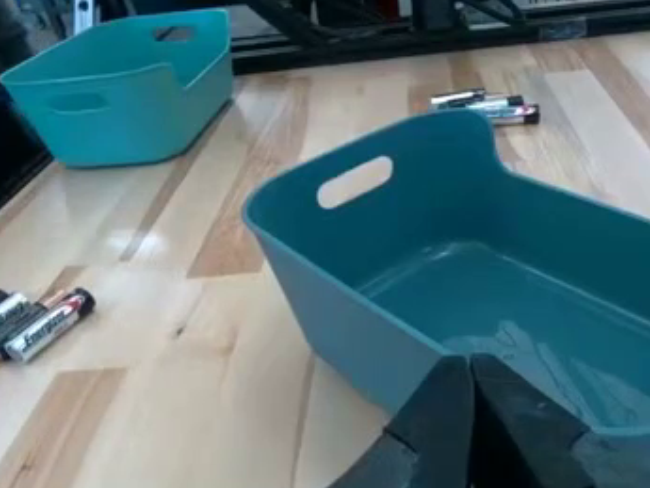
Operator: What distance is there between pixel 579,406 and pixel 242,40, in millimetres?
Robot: 648
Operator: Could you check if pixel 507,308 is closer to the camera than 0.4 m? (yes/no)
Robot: Yes
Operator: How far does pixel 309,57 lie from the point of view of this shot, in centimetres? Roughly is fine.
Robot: 71
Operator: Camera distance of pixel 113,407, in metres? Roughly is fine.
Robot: 0.29
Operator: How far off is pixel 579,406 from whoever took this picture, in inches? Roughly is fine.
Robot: 9
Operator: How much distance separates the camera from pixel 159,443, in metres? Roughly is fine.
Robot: 0.27
